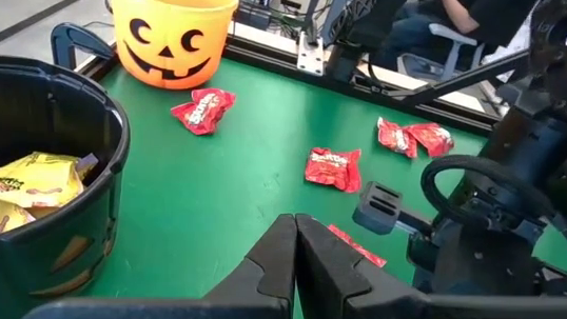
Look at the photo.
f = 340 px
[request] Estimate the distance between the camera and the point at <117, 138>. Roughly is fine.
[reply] 25 centimetres
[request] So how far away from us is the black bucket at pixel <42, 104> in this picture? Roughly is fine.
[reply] 27 centimetres
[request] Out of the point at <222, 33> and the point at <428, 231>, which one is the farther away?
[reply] The point at <222, 33>
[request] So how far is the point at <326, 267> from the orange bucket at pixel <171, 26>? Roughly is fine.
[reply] 43 centimetres
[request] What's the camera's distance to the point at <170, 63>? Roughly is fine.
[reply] 46 centimetres
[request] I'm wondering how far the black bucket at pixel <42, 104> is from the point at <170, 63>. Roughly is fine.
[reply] 21 centimetres
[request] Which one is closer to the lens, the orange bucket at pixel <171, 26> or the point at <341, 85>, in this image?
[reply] The orange bucket at pixel <171, 26>
